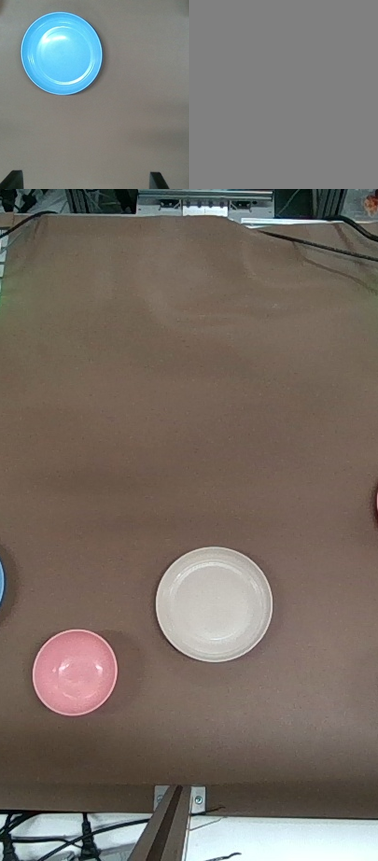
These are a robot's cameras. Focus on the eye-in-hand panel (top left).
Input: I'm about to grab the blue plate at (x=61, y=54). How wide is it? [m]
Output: 0.202 m
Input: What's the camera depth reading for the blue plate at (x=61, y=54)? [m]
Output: 0.541 m
